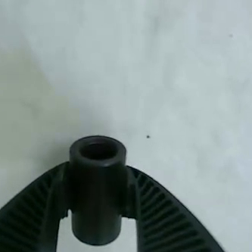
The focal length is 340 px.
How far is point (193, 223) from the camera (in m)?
0.100
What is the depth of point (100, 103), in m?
0.139
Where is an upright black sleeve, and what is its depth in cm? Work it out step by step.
Pixel: (97, 193)
Edges: (99, 135), (99, 245)
Apparent size = 245 - 135 = 110 px
Actual size ≈ 4.2 cm
Distance from the camera = focal length * actual size / apparent size = 340 * 4.2 / 110 = 13.0 cm
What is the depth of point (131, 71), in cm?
13.4
